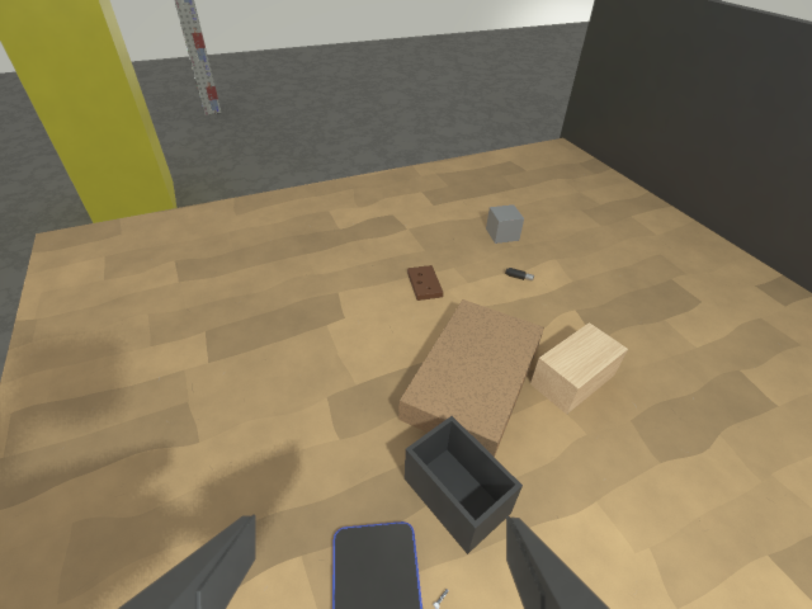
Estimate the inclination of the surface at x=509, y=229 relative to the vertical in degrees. 0°
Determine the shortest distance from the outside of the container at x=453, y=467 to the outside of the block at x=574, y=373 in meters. 0.139 meters
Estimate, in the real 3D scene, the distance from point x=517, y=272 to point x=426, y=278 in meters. 0.141 meters
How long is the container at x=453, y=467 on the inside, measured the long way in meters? 0.085 meters
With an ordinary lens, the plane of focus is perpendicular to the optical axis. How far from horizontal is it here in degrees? 47°
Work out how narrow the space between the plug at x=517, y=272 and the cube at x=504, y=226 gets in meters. 0.079 meters
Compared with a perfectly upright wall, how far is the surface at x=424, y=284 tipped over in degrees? 89°
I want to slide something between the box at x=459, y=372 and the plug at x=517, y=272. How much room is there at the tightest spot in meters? 0.122 meters
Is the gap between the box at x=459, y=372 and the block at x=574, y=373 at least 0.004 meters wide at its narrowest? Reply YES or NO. YES
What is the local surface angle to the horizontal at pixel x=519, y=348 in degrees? 0°
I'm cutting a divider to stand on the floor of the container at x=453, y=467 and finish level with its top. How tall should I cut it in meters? 0.056 meters
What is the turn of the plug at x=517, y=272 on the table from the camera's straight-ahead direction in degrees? 69°
